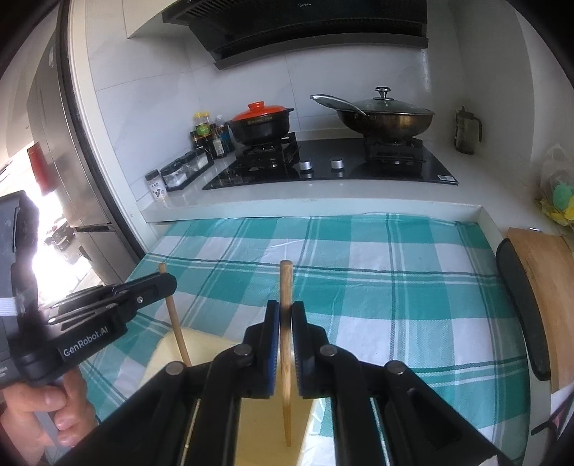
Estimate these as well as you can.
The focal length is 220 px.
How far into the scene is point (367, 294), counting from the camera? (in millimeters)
323 mm.
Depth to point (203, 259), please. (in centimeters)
47.6 cm.
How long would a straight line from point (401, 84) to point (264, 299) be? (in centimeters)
94.9 cm.
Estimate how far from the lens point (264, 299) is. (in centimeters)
36.1 cm.
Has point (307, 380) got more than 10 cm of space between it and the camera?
Nope.
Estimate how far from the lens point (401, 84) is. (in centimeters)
61.8 cm.
